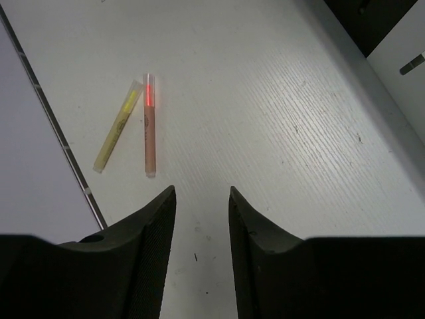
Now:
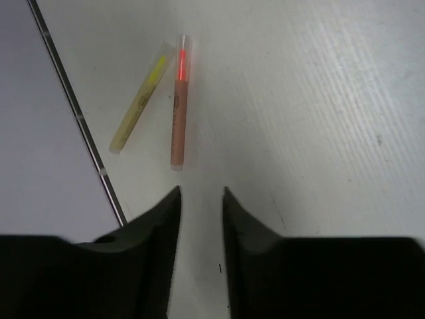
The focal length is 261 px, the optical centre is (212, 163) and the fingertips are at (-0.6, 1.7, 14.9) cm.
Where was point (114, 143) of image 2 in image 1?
[97, 163]
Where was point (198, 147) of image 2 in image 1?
[166, 156]
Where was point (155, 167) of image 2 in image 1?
[132, 178]
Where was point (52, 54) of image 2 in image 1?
[42, 101]
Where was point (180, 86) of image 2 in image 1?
[148, 110]
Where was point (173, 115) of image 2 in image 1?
[145, 132]
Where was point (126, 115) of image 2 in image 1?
[107, 137]
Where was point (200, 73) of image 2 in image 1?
[162, 100]
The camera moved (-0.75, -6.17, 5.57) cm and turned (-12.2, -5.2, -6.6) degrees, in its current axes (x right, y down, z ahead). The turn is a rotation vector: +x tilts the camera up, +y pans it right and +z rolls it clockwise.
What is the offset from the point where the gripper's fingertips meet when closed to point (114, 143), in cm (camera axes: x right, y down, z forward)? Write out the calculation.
In image 1: (97, 163)
Lens distortion: small
With the camera's turn undone = (97, 163) rotated by (12.2, 5.2, 6.6) degrees = (125, 96)
Shift in y = 96 - 143 = -47 px
Pixels from centre = 96 - 163 = -67 px
Depth = (focal length · move down - pixels from centre · move ahead) / shift = (261 · (-6.17) - (-67) · 5.57) / (-47) = (-1610.37 - (-373.19)) / (-47) = -1237.18 / (-47) = 26.3 cm
Right of the camera = (x - centre x) · depth / focal length = (114 - 212) · 26.3 / 261 = -9.9 cm
Down from the camera = (y - centre y) · depth / focal length = (143 - 163) · 26.3 / 261 = -2.0 cm
Offset = (right, down, depth) - fingertips = (-9.9, -2.0, 26.3) - (-0.6, 1.7, 14.9) = (-9.3, -3.7, 11.4) cm
Between the fingers? no
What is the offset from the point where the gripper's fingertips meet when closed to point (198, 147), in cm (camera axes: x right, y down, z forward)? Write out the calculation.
In image 1: (166, 156)
Lens distortion: small
With the camera's turn undone = (166, 156) rotated by (12.2, 5.2, 6.6) degrees = (193, 96)
Shift in y = 96 - 147 = -51 px
Pixels from centre = 96 - 163 = -67 px
Depth = (focal length · move down - pixels from centre · move ahead) / shift = (261 · (-6.17) - (-67) · 5.57) / (-51) = (-1610.37 - (-373.19)) / (-51) = -1237.18 / (-51) = 24.3 cm
Right of the camera = (x - centre x) · depth / focal length = (198 - 212) · 24.3 / 261 = -1.3 cm
Down from the camera = (y - centre y) · depth / focal length = (147 - 163) · 24.3 / 261 = -1.5 cm
Offset = (right, down, depth) - fingertips = (-1.3, -1.5, 24.3) - (-0.6, 1.7, 14.9) = (-0.7, -3.2, 9.4) cm
Between the fingers? no
